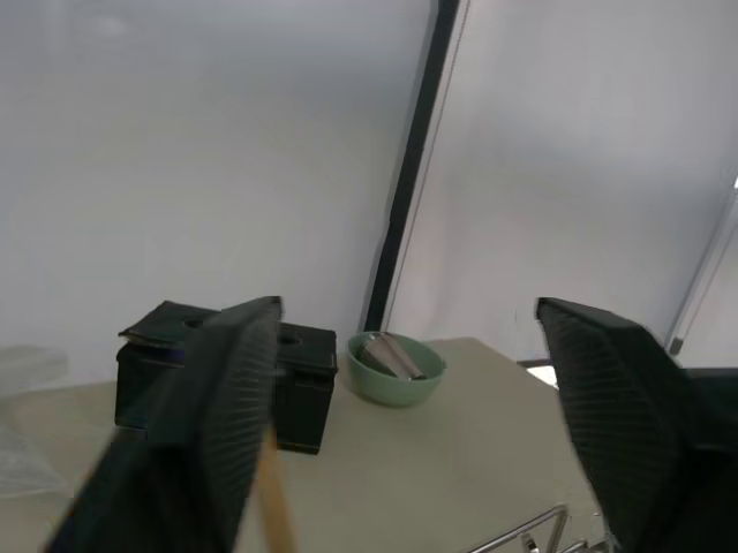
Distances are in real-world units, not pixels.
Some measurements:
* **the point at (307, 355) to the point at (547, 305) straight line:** 38.3 cm.
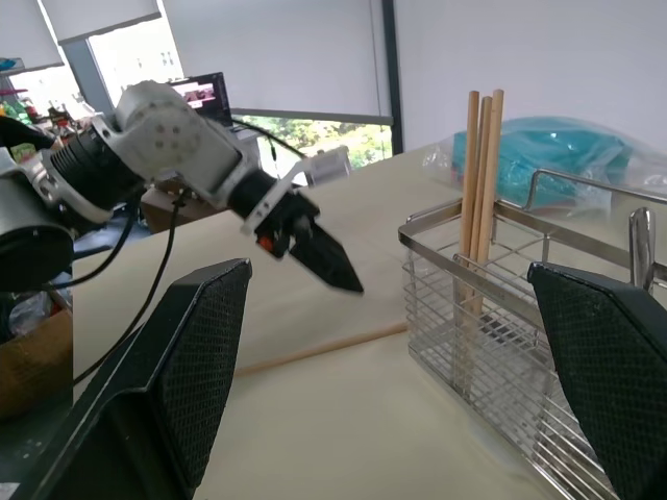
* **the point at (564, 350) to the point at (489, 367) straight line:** 21.8 cm.
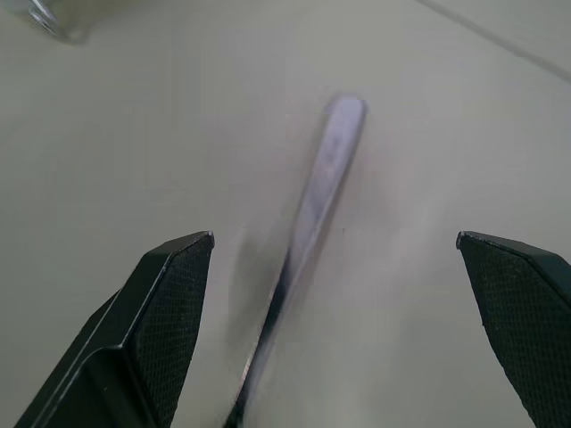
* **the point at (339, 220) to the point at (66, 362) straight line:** 9.2 cm.
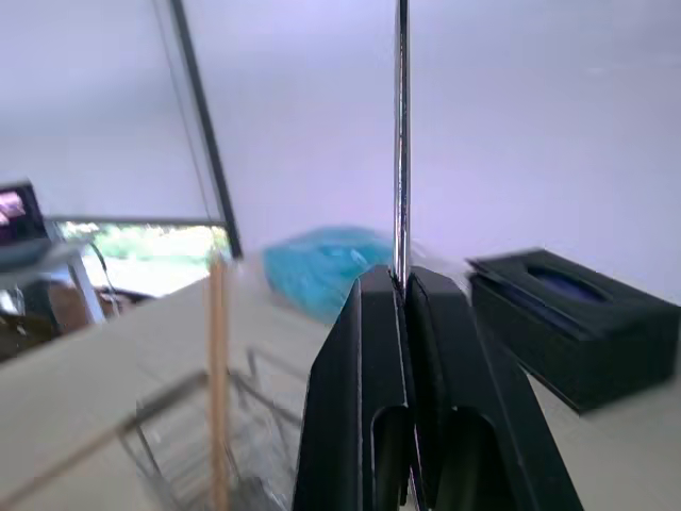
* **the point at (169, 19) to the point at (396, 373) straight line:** 114.6 cm.
